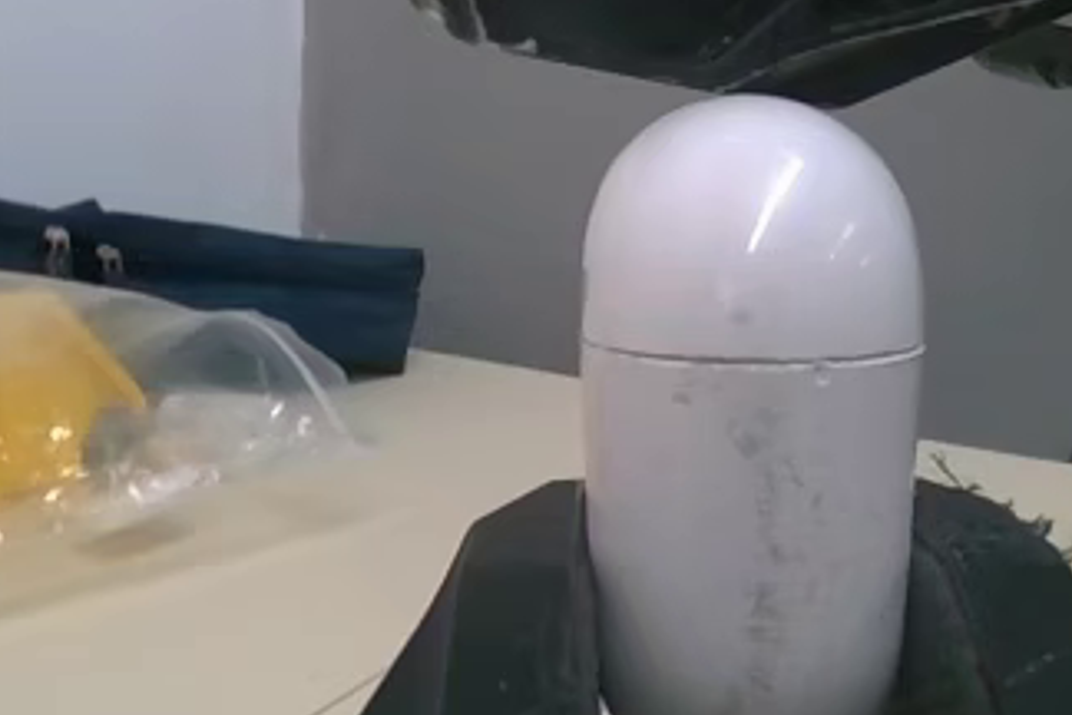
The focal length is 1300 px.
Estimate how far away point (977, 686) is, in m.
0.069
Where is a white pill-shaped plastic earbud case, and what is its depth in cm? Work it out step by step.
Location: (752, 441)
Opposite edges: (583, 446), (914, 446)
Size in pixels = 914 − 583 = 331 px
Real size ≈ 2.0 cm
Distance from the camera = focal length × real size ÷ size in pixels = 1300 × 2.0 ÷ 331 = 7.9 cm
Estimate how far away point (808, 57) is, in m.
0.093
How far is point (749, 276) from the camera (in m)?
0.074
